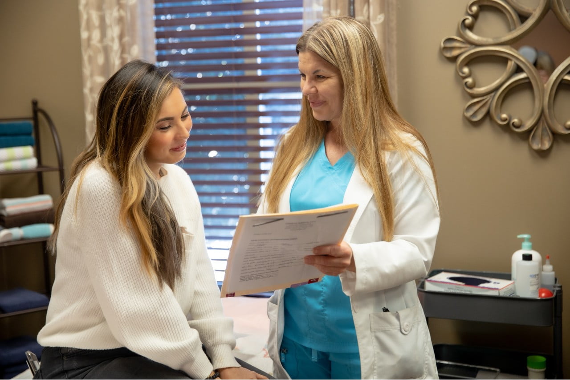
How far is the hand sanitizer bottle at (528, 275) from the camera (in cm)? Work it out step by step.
Edge pixels: (528, 252), (525, 297)
Real size ≈ 17.6 cm
Apparent size = √((528 - 525)² + (297 - 252)²) = 45 px
Focal length ≈ 560 px
Depth = focal length · real size / apparent size = 560 · 17.6 / 45 = 219.0 cm
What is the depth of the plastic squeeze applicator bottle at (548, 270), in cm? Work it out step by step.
Edge pixels: (548, 255), (548, 288)
Real size ≈ 13.8 cm
Apparent size = 288 - 255 = 33 px
Depth = focal length · real size / apparent size = 560 · 13.8 / 33 = 234.2 cm
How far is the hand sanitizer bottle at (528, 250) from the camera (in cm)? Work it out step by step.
Edge pixels: (528, 234), (513, 280)
Real size ≈ 19.6 cm
Apparent size = √((528 - 513)² + (280 - 234)²) = 48 px
Depth = focal length · real size / apparent size = 560 · 19.6 / 48 = 228.7 cm
